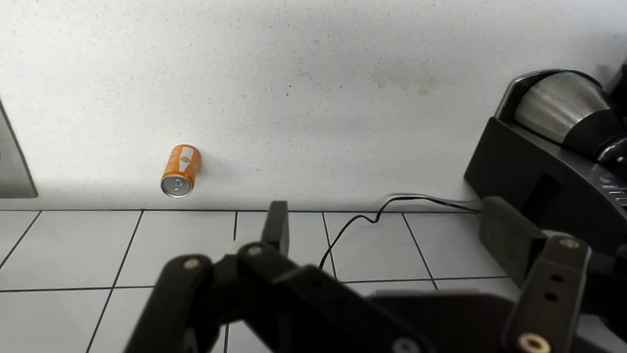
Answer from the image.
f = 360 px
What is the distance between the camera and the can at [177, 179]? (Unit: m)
Around 0.634 meters
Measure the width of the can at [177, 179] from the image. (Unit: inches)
Around 2.1 inches
